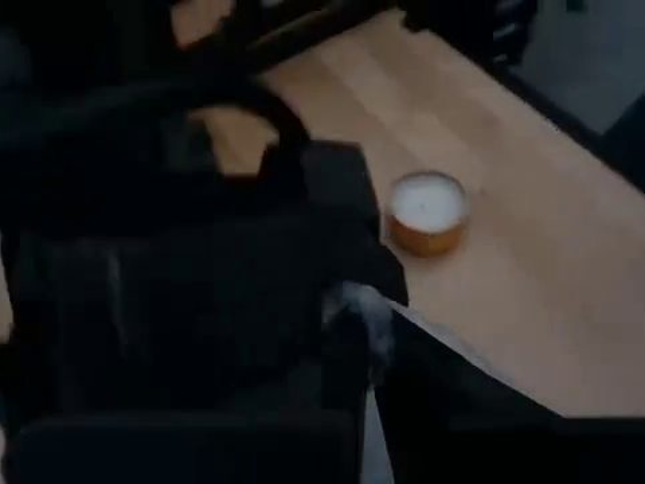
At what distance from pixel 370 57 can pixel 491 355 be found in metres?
0.34

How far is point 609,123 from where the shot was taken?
38.3 cm

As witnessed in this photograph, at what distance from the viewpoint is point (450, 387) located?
0.209ft

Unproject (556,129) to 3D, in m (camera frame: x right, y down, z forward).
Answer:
(0.210, -0.101, 0.388)

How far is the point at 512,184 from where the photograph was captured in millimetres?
365

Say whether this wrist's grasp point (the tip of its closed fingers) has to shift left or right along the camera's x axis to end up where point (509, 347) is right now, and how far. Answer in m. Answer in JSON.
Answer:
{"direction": "right", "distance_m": 0.118}

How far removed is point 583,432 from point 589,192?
1.233ft

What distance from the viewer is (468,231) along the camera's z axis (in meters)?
0.35

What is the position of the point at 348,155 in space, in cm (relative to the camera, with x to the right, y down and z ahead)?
(0.6, -1.9, 9.6)

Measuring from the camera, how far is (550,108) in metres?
0.40

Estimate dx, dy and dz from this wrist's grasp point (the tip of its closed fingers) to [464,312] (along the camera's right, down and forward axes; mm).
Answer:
(92, 31, 206)

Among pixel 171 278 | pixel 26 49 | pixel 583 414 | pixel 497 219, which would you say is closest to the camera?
pixel 171 278

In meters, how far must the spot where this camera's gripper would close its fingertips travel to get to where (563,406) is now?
0.23

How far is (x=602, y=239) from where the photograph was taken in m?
0.33

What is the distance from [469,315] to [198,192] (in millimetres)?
268

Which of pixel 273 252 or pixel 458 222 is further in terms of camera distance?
pixel 458 222

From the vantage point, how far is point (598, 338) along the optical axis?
0.954 feet

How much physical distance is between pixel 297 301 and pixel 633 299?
31.0 cm

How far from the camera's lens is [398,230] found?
336mm

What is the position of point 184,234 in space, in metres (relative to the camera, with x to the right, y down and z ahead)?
(-0.026, -0.001, 0.083)

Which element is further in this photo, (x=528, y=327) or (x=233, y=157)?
(x=233, y=157)

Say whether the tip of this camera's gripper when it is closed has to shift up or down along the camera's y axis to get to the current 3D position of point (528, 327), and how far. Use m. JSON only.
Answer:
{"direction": "down", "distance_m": 0.040}

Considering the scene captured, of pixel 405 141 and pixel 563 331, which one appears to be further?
pixel 405 141

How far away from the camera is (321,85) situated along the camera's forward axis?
1.531 ft

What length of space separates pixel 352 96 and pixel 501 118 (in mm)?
148

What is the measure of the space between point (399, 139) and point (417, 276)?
144mm

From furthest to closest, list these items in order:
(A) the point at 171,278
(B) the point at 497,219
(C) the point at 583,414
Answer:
(B) the point at 497,219
(C) the point at 583,414
(A) the point at 171,278
